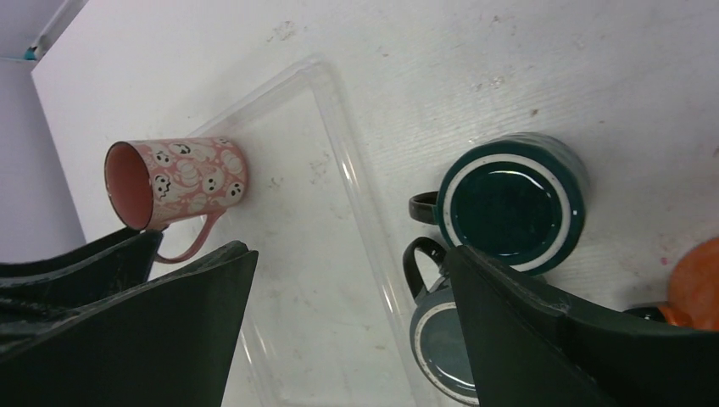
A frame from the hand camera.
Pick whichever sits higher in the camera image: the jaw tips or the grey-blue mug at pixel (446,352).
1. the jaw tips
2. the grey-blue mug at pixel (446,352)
1.
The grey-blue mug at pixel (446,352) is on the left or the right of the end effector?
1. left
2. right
2.
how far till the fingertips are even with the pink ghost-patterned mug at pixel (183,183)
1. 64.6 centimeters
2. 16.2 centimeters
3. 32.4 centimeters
2.
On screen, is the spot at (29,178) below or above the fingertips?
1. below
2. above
2.
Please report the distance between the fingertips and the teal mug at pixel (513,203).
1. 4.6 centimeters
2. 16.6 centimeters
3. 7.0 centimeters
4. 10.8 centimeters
4.
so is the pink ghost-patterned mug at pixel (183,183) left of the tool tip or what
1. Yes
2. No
1.
